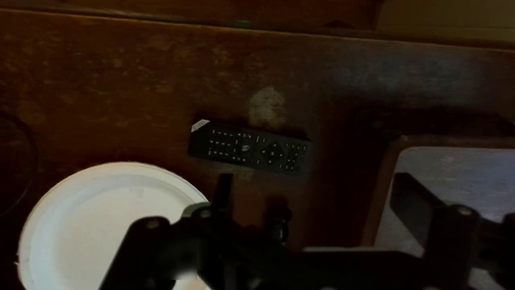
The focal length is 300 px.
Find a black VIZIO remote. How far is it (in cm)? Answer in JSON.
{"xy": [222, 143], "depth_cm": 38.6}
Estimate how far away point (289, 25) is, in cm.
36.2
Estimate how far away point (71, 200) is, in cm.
39.6
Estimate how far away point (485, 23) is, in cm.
64.7
